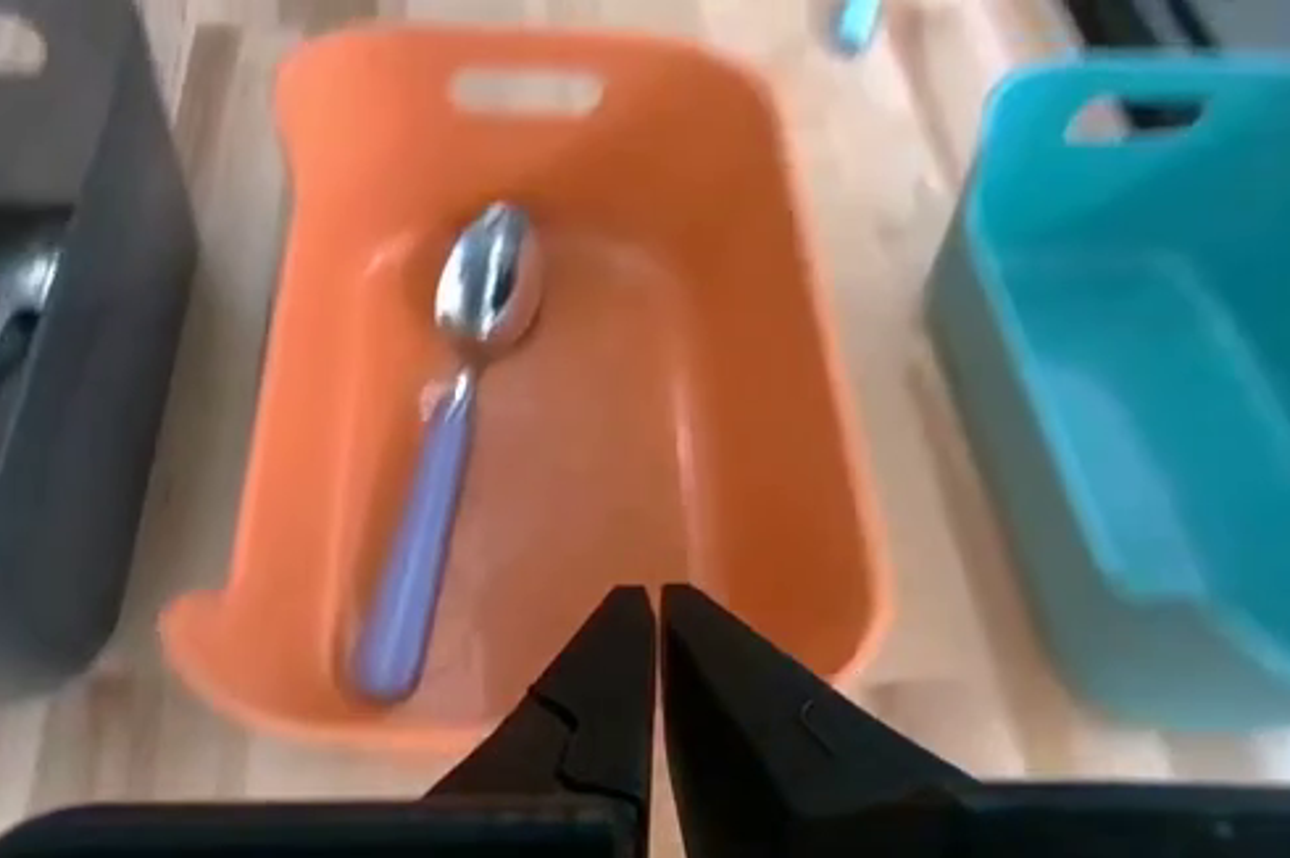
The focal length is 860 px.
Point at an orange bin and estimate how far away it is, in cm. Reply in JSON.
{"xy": [662, 464], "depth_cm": 27.3}
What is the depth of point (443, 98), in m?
0.265
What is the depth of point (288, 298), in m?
0.233
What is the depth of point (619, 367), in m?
0.289
